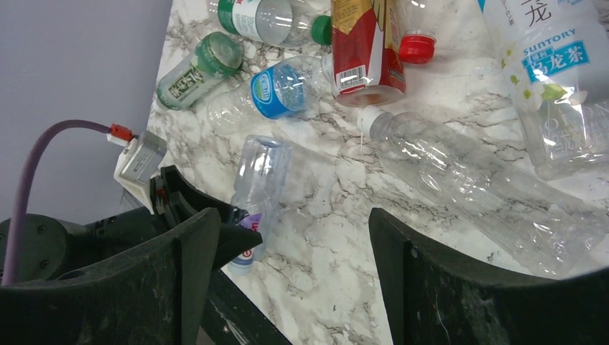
Question: Is the gripper going to be short of the bottle at [536, 221] even after moving 39 mm in the direction it points?
A) No B) Yes
Answer: B)

Question: Relative to my gripper, is the bottle at [536, 221] on the left or the right?
A) left B) right
Answer: B)

Question: Fingertips: closer than 130 mm to the blue label at [546, 62]?
A) Yes B) No
Answer: B)

